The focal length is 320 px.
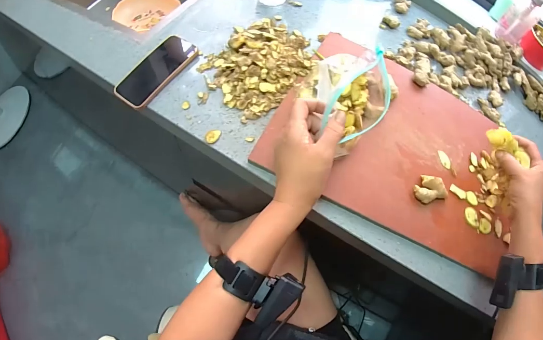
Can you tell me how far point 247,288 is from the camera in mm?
325

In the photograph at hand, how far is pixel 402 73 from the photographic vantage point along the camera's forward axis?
0.520m

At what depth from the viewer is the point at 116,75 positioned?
492 millimetres

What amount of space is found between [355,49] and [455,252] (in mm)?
382

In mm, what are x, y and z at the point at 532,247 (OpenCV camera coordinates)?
(328, 92, 293)

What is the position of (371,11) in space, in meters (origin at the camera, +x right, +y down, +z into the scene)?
(0.317, -0.548, 0.952)

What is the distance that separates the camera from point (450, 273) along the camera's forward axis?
394mm

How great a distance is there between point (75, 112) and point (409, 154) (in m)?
1.378

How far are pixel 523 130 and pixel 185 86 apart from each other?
68.5cm

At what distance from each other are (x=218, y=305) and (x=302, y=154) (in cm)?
18.5

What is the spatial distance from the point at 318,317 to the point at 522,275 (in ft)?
1.145

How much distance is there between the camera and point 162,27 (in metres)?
0.549

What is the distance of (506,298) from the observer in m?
0.285

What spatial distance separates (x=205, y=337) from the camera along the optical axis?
306mm

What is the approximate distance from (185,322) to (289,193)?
18.3 centimetres

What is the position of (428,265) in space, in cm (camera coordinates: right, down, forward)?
(22.2, 13.5, 40.1)

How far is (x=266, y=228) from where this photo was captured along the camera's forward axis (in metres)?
0.339

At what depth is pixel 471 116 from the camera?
1.643 feet
